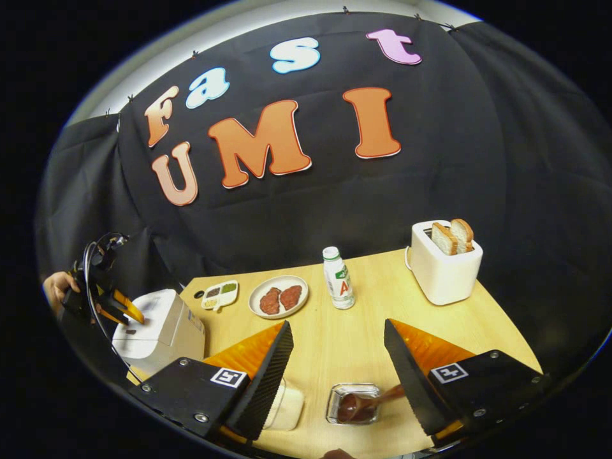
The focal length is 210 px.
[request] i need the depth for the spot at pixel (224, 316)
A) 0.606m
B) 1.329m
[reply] A
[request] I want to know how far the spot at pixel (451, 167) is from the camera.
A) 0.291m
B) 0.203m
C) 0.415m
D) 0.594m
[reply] D
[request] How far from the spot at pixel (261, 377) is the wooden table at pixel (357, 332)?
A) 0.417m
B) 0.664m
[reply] A
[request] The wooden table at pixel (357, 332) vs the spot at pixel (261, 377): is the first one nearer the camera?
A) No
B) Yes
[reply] A
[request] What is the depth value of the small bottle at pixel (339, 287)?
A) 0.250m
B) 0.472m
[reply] B
